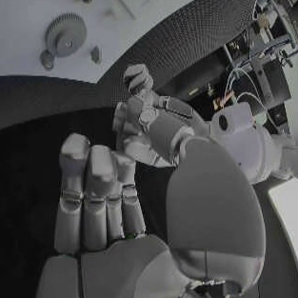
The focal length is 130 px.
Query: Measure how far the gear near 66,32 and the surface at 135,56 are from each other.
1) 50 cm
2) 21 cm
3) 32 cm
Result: 2) 21 cm
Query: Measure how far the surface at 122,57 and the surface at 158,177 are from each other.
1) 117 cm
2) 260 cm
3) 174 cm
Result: 1) 117 cm
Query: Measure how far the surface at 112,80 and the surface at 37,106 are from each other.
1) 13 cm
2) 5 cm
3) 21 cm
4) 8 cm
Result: 3) 21 cm
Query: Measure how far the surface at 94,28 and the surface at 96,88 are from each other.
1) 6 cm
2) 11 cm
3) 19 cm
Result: 3) 19 cm
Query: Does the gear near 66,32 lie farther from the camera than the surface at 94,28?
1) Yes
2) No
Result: 2) No
